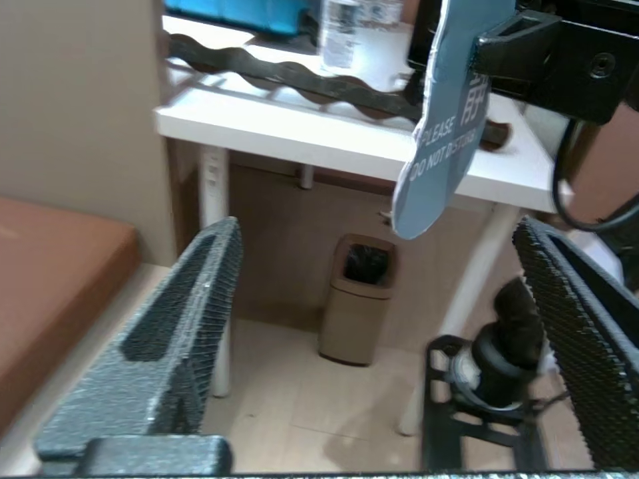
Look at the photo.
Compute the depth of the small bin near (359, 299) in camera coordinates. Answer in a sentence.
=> As far as I can tell, the small bin near (359, 299) is 1.041 m from the camera.
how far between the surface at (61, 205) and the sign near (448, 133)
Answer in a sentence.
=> A straight line from the surface at (61, 205) to the sign near (448, 133) would be 0.750 m long.
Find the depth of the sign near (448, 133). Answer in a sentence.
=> The camera is separated from the sign near (448, 133) by 0.159 m.
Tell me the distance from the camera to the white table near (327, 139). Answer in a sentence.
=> Along the camera's viewing axis, the white table near (327, 139) is 0.606 m out.
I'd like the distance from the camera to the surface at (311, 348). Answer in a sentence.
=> Looking through the camera, the surface at (311, 348) is about 1.197 m away.
